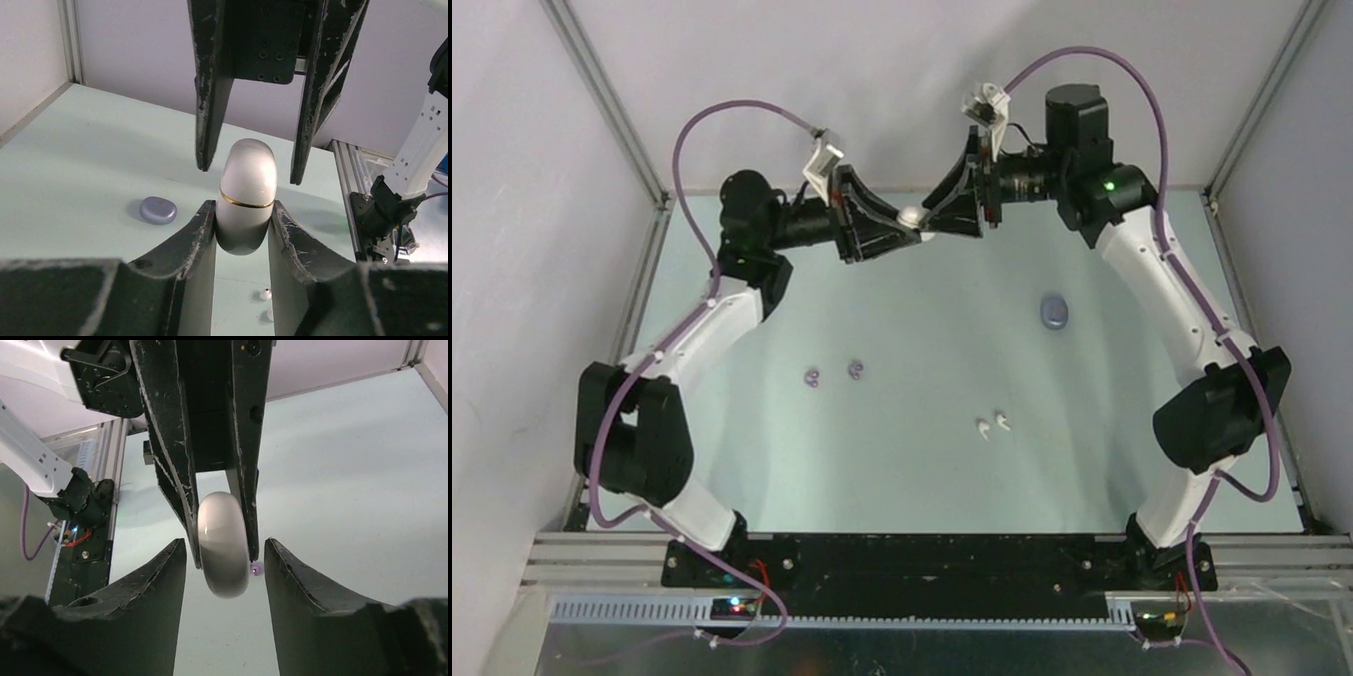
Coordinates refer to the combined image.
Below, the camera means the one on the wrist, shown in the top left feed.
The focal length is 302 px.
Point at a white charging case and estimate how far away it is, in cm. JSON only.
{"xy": [247, 179], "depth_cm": 11.5}
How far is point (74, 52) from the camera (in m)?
0.744
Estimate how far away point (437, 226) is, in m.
0.726
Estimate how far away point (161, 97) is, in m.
0.832
